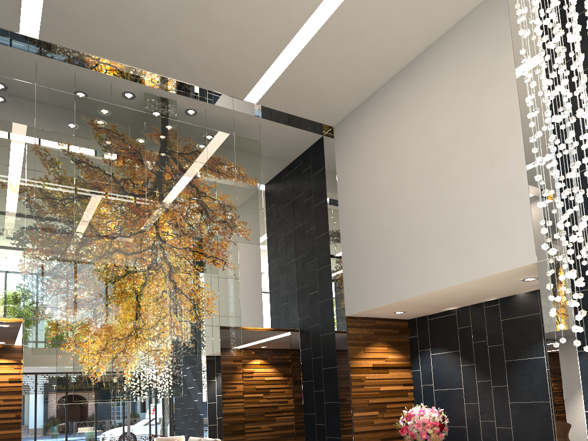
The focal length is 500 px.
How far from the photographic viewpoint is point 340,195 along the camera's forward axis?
8255 millimetres

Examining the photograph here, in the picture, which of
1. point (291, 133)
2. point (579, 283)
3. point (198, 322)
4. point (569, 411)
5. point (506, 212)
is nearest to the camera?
point (579, 283)

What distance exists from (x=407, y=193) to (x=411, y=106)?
3.75 ft

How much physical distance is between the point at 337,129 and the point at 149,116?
2936 mm

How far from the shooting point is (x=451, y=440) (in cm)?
700

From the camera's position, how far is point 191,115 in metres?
8.22

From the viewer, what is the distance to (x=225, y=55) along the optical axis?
703 cm

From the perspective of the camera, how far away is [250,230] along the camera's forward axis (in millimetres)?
7763

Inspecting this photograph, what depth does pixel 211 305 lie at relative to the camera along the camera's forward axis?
701 cm

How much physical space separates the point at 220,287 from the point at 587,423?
4.83 m

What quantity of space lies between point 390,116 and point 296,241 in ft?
9.26

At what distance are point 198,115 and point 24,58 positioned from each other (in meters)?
2.37

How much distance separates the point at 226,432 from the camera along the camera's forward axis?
1027 centimetres

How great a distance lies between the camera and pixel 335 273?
803 centimetres

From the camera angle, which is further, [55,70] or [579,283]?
[55,70]

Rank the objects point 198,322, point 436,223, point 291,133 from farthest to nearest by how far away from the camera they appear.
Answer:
point 291,133 > point 198,322 > point 436,223

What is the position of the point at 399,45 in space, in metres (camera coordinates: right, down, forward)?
(1.34, -2.15, 7.03)

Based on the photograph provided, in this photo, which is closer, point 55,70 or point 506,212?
point 506,212

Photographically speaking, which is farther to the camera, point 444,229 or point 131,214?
point 131,214

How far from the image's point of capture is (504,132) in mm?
5764

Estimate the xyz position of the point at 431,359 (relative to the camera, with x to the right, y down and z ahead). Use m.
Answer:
(2.19, 2.15, 7.65)

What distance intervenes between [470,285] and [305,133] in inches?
162

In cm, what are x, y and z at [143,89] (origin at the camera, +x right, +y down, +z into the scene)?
(-210, -177, 757)
